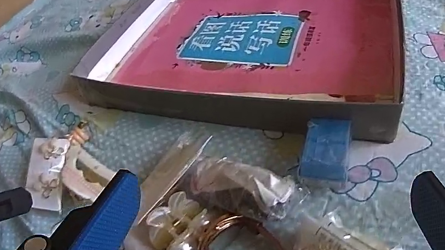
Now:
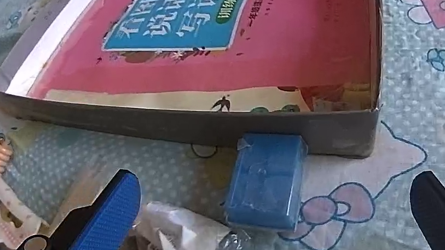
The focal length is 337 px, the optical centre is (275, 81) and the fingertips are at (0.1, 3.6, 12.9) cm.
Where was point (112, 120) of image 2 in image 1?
[196, 109]
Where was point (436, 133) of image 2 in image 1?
[438, 129]
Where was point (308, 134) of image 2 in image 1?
[354, 121]
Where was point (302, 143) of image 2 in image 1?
[351, 125]
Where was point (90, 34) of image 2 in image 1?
[162, 44]
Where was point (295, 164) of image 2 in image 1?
[347, 138]
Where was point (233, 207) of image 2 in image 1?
[307, 161]
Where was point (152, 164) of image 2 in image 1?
[232, 143]
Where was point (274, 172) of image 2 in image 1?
[334, 141]
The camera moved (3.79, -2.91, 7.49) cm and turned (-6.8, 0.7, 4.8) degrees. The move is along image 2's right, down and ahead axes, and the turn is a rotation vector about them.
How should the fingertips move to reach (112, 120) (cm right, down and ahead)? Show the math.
Match in image 1: (196, 109)
Lens distortion: too large to triangulate
Estimated depth ≈ 17.8 cm
Right of the camera ≈ -9.4 cm
Down from the camera ≈ 2.2 cm
From the fingertips = (right, down, depth) - fingertips = (-9.4, 2.2, 17.8) - (0.1, 3.6, 12.9) = (-9.5, -1.4, 4.9) cm
Between the fingers? no
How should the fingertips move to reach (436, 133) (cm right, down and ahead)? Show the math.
Match in image 1: (438, 129)
Lens distortion: large, but it mostly cancels out here
Corrected for the turn = (438, 129) rotated by (6.8, -0.7, -4.8) degrees = (434, 75)
Disparity in y = 75 - 133 = -58 px
Pixels from centre = 75 - 81 = -6 px
Depth = (focal length × move down - pixels from centre × move ahead) / disparity = (337 × (-2.91) - (-6) × 7.49) / (-58) = (-980.67 - (-44.94)) / (-58) = -935.73 / (-58) = 16.1 cm
Right of the camera ≈ 8.5 cm
Down from the camera ≈ 2.7 cm
From the fingertips = (right, down, depth) - fingertips = (8.5, 2.7, 16.1) - (0.1, 3.6, 12.9) = (8.4, -0.9, 3.2) cm
Between the fingers? no
